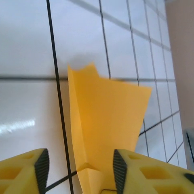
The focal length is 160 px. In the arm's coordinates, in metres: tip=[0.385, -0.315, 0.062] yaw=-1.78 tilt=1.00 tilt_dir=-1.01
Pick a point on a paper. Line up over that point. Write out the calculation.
Paper: at (108, 117)
Spot straight below the gripper: (28, 146)
Offset right in the image ≈ 0.064 m
Offset up in the image ≈ 0.026 m
Image right, in the arm's axes = (cos(yaw), sin(yaw)) = (cos(-1.78), sin(-1.78)) = (-0.208, -0.978)
Image up, in the arm's axes = (-sin(yaw), cos(yaw)) = (0.978, -0.208)
Move = offset right · image right + offset up · image up = 0.064 · (-0.208, -0.978) + 0.026 · (0.978, -0.208) = (0.012, -0.068) m
Goal = tip + move = (0.385, -0.315) + (0.012, -0.068) = (0.397, -0.383) m
Distance to move = √(0.012² + (-0.068)²) = 0.069 m
Lined up before the move (within 0.02 m)? 0.069 ≥ 0.02, so no
